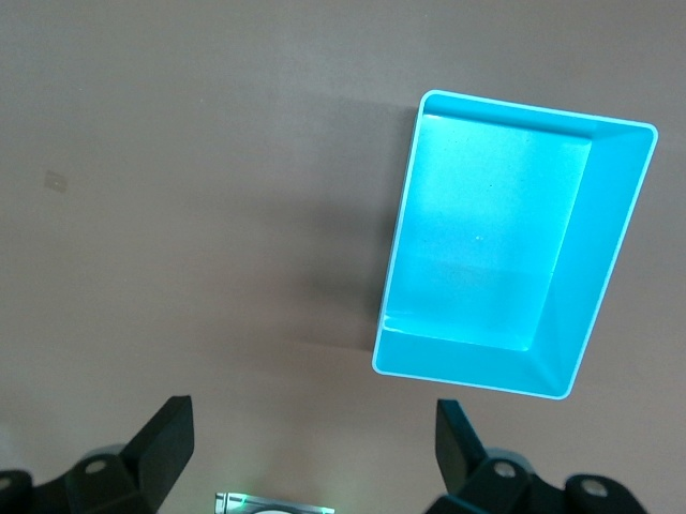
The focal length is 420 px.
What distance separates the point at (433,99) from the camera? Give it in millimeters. approx. 427 millimeters
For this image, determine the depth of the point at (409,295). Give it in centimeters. approx. 57.2 centimeters
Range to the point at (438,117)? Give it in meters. approx. 0.505 meters
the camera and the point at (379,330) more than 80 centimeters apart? no
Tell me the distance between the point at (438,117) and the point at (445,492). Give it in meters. approx. 0.571 meters
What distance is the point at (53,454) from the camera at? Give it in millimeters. approx. 667 millimeters
